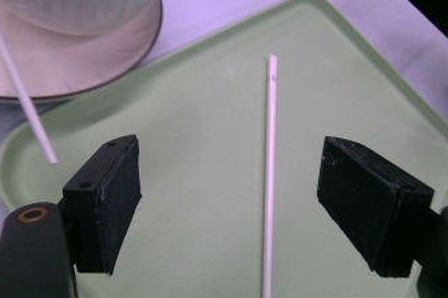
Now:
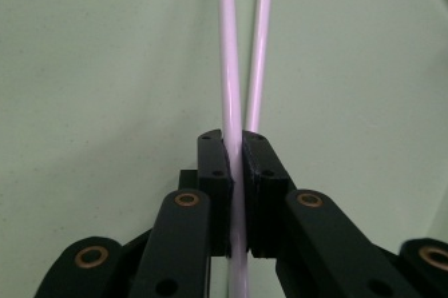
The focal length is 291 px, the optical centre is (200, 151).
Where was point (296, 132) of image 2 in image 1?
[300, 205]
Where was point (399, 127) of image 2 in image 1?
hidden
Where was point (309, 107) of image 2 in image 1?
[308, 186]
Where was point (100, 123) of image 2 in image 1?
[176, 205]
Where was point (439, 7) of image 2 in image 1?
[402, 103]
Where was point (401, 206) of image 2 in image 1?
hidden
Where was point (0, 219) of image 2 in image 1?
[124, 265]
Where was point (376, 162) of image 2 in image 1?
hidden
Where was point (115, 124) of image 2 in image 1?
[184, 205]
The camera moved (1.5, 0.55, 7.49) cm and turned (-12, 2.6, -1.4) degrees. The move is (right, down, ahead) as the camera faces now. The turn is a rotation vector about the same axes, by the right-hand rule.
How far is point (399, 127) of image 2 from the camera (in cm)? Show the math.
In image 1: hidden, so can't triangulate
Estimated depth ~ 19.0 cm
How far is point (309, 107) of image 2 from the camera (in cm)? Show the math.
In image 1: (308, 186)
Lens distortion: small
Corrected for the turn = (308, 186) rotated by (12, -2.6, 1.4) degrees = (293, 127)
Disparity in y = 127 - 107 = 20 px
Pixels from centre = 127 - 151 = -24 px
Depth = (focal length * move down - pixels from centre * move ahead) / disparity = (291 * 0.55 - (-24) * 7.49) / 20 = (160.05 - (-179.76)) / 20 = 339.81 / 20 = 17.0 cm
